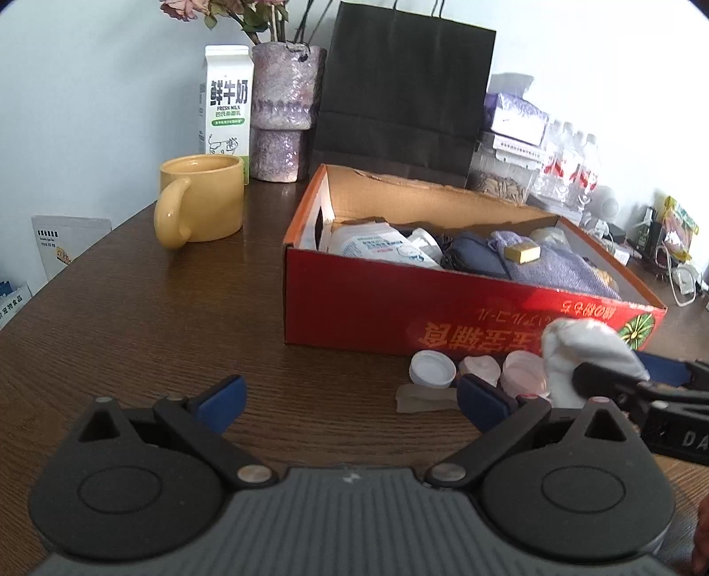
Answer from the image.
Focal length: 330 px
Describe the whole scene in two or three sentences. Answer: A dark wooden table holds an open cardboard box filled with assorted items, with a mug to its left and several small round objects in front of it. Behind the box are a milk carton, a vase of flowers, a large paper bag, a tissue pack and some plastic bottles against a pale wall. Black gripper fingers with blue pads reach in from the bottom, and another black device comes in from the right.
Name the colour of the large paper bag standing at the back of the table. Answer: Black
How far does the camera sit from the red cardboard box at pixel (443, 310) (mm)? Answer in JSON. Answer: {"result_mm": 192}
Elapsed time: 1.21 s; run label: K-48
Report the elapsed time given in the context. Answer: 1.21 s
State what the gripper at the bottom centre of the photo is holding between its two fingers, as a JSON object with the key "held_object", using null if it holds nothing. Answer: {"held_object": null}
